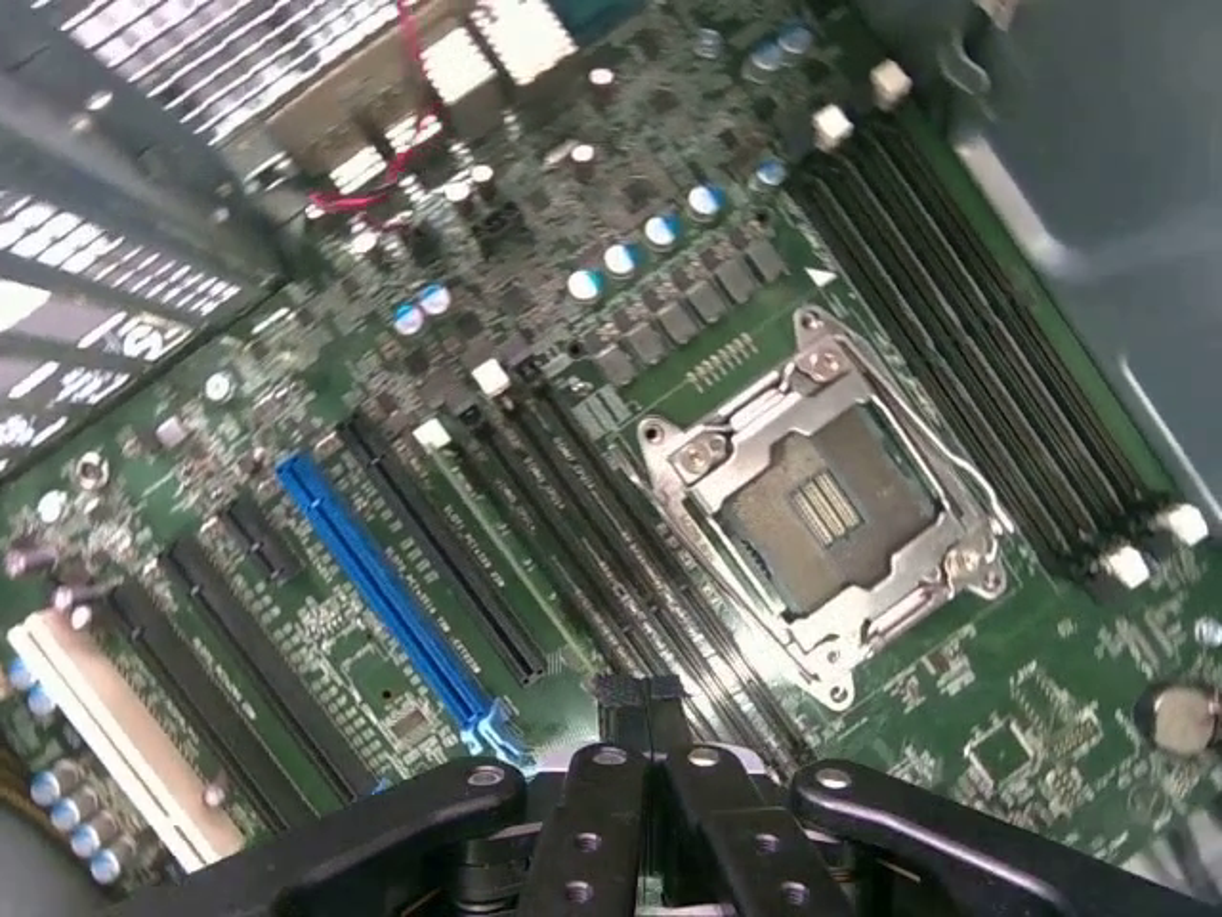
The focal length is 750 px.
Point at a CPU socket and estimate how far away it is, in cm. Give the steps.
Location: (816, 495)
Edge pixels: (745, 390), (916, 622)
Apparent span = √((916 − 745)² + (622 − 390)²) = 288 px
Actual span ≈ 8.4 cm
Distance from the camera = focal length × actual span ÷ apparent span = 750 × 8.4 ÷ 288 = 21.9 cm
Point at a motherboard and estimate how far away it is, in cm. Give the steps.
Location: (684, 377)
Edge pixels: (50, 454), (1130, 423)
Apparent span = √((1130 − 50)² + (454 − 423)²) = 1080 px
Actual span ≈ 32.0 cm
Distance from the camera = focal length × actual span ÷ apparent span = 750 × 32.0 ÷ 1080 = 22.2 cm
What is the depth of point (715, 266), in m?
0.218
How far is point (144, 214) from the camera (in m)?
0.149
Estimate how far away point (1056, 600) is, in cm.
22.6
